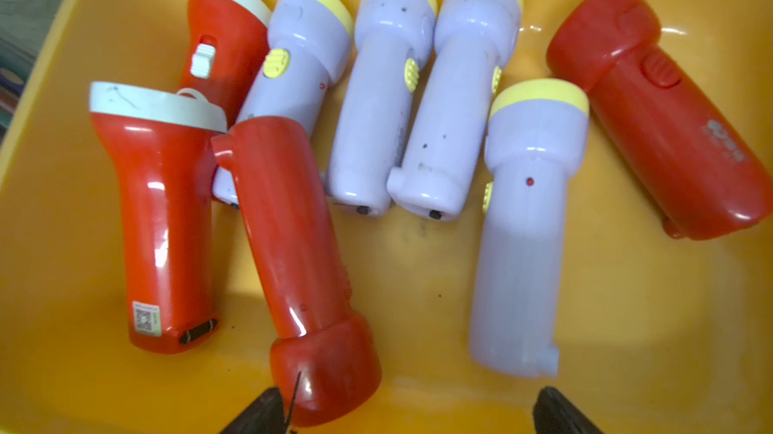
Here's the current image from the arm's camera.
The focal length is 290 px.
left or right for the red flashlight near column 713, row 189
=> Confirmed: right.
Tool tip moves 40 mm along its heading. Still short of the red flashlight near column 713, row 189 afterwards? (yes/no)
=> yes
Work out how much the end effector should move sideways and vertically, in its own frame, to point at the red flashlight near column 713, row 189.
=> Go 131 mm to the right and 51 mm up.
